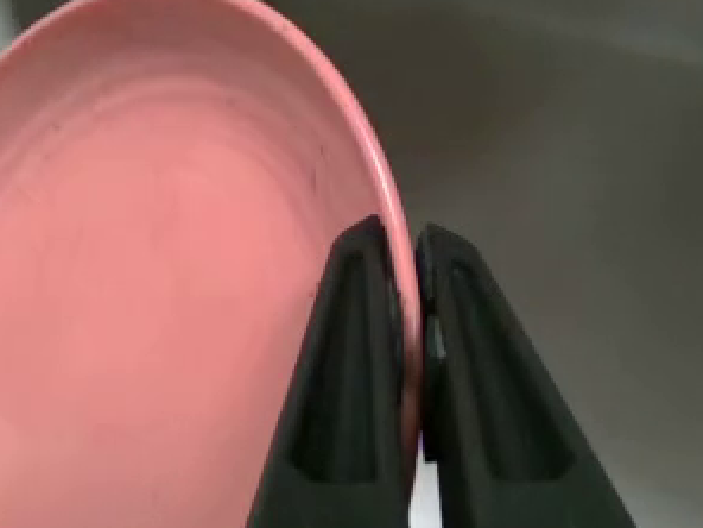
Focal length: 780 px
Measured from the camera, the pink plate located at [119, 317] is 17 centimeters away.
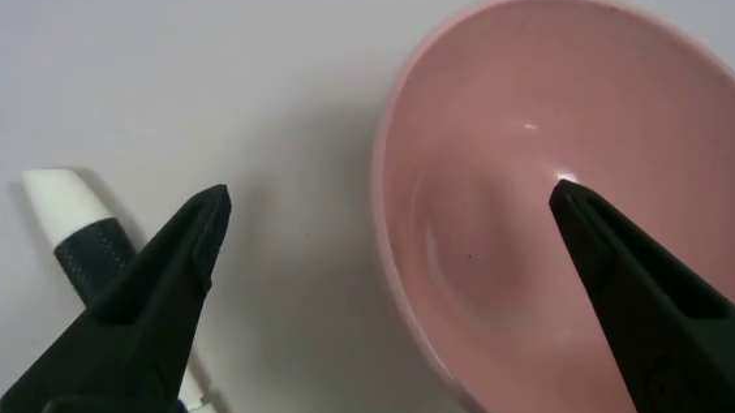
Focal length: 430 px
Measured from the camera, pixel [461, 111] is 18 centimeters away.
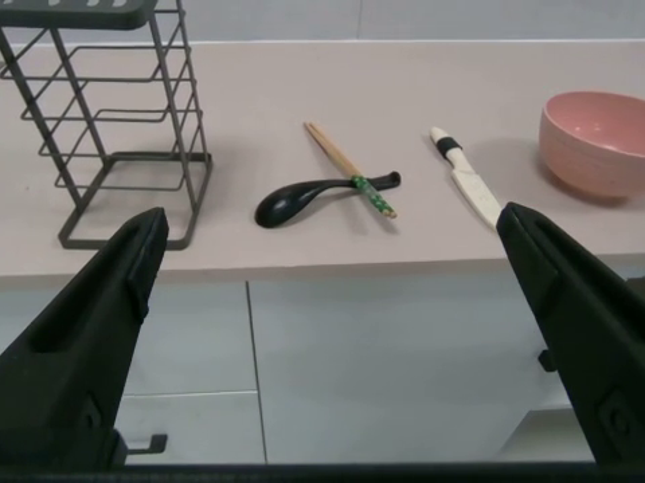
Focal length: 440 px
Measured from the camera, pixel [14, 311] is 41 centimeters away.
